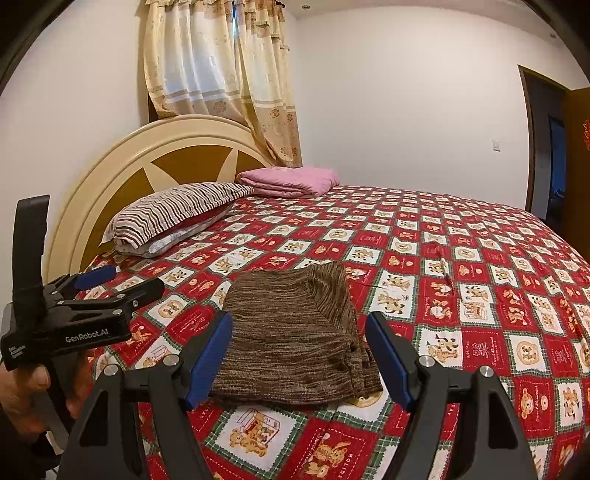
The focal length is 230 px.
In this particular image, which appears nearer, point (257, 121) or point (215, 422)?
point (215, 422)

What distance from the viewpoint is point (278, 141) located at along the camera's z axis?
4.993 ft

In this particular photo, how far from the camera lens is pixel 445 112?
1442mm

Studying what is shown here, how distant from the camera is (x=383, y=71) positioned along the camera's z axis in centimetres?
148.8

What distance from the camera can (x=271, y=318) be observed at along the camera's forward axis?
1.058 feet

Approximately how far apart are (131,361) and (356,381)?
0.332 metres

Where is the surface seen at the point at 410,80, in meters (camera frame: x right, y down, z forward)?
(1.060, -1.610, 1.434)

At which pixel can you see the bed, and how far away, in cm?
[479,295], 33.7 cm

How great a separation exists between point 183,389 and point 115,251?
93.1cm

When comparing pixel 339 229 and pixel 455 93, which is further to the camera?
pixel 455 93

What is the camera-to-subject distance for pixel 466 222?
27.09 inches

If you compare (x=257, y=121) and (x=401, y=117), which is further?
(x=401, y=117)

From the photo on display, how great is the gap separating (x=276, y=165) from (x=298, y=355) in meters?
1.534

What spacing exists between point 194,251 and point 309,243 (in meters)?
0.338

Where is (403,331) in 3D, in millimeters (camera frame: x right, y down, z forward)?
(169, 121, 314)

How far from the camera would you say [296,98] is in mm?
1872

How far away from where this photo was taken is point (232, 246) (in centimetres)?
64.4

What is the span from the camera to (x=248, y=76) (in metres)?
1.134
